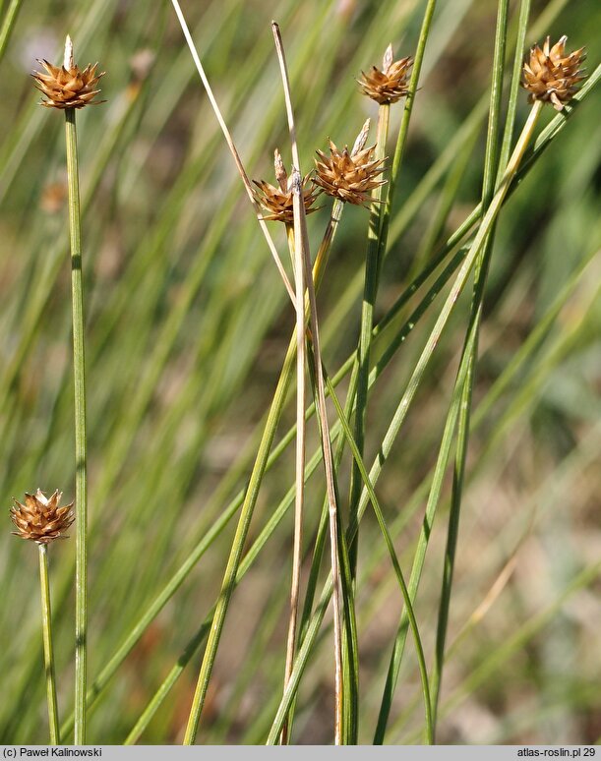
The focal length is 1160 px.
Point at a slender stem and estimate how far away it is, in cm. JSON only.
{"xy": [321, 400], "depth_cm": 14.6}
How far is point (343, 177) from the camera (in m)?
0.142
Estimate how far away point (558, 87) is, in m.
0.147
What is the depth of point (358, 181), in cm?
14.2
